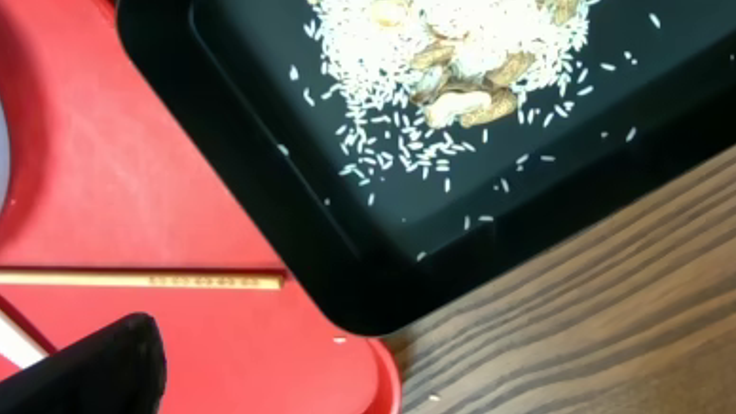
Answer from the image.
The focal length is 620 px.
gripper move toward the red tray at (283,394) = 9.6cm to the left / 20.4cm down / 17.0cm forward
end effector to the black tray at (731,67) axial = 17.9cm
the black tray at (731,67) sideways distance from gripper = 11.7cm to the right
